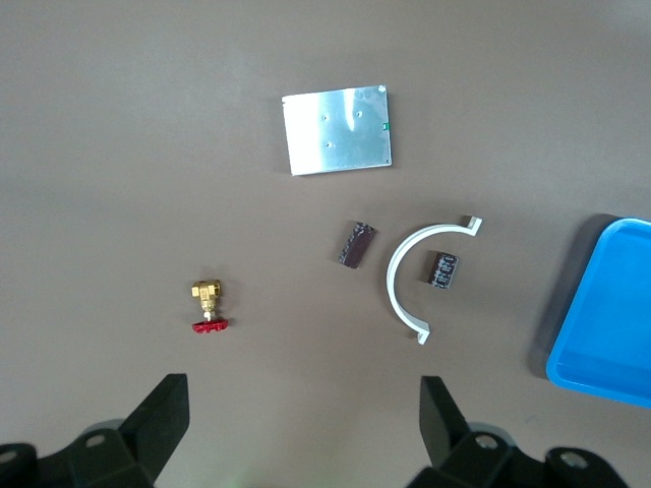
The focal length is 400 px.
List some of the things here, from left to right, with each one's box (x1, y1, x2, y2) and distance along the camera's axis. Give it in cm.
brass valve: [191, 280, 221, 321], 57.6 cm
silver metal plate: [282, 85, 392, 176], 49.9 cm
blue plastic tray: [546, 218, 651, 408], 59.5 cm

